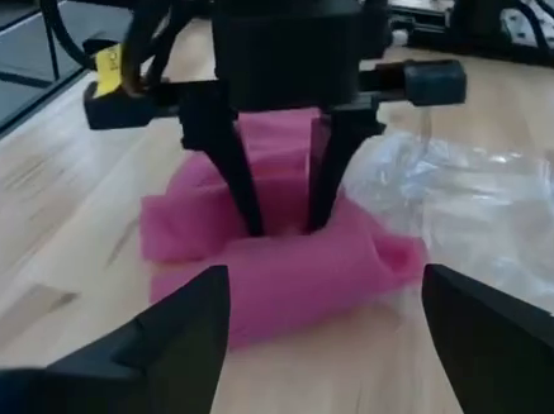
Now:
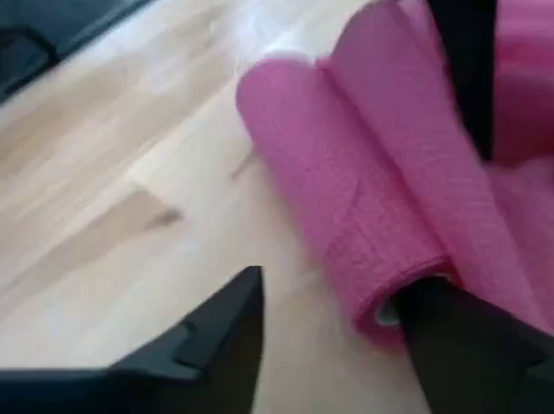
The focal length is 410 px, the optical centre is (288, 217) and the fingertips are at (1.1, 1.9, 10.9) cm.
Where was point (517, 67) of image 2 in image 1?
[262, 176]
